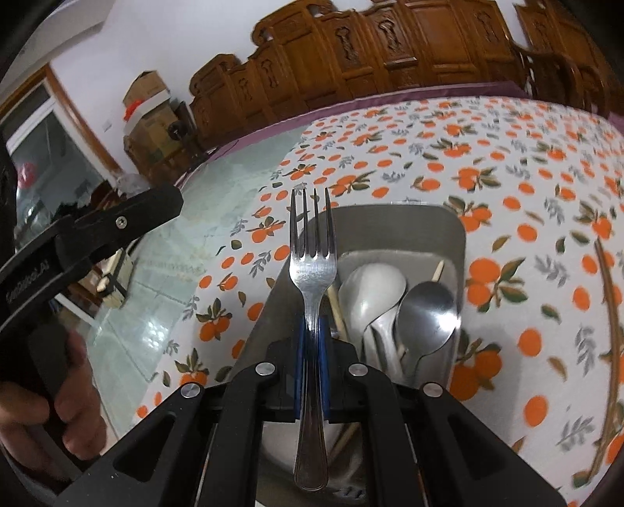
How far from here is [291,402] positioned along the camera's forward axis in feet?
0.22

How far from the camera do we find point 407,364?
0.458 feet

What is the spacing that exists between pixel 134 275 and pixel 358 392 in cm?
63.4

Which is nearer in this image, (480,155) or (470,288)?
(470,288)

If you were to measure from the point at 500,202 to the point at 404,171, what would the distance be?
0.13 meters

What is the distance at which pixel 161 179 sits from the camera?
1438 millimetres

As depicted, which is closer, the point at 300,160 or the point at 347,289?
the point at 347,289

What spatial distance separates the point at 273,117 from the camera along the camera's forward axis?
124.8 centimetres

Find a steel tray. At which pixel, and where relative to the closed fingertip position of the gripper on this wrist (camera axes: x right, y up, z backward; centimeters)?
(390, 224), offset (6.2, 6.7, -5.1)

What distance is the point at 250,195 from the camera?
1.405 feet

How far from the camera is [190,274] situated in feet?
1.16

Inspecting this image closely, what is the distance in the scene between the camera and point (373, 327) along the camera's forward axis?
0.502 feet

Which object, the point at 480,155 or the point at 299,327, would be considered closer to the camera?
the point at 299,327

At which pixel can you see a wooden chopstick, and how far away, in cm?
(438, 269), 17.0 cm

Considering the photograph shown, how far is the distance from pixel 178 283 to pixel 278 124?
46.30 inches

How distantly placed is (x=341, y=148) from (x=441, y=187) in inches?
8.52

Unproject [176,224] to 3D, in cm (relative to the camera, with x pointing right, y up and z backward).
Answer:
(-34.9, 10.2, -55.2)

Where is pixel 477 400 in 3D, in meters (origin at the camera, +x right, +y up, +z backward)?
(0.105, -0.087, -0.106)

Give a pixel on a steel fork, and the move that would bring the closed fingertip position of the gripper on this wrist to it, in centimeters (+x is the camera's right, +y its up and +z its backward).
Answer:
(312, 268), offset (0.0, 3.3, -0.6)

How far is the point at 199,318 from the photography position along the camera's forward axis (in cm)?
26.9
